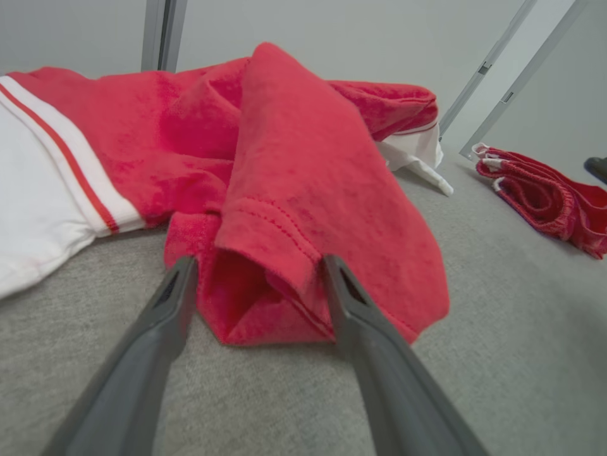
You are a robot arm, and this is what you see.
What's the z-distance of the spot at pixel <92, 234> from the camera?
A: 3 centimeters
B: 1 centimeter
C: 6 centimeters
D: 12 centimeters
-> D: 12 centimeters
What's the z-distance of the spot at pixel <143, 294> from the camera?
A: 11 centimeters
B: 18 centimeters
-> A: 11 centimeters
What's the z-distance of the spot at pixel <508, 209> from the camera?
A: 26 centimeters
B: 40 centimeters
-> B: 40 centimeters
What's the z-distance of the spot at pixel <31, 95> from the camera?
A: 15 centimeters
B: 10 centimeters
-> A: 15 centimeters
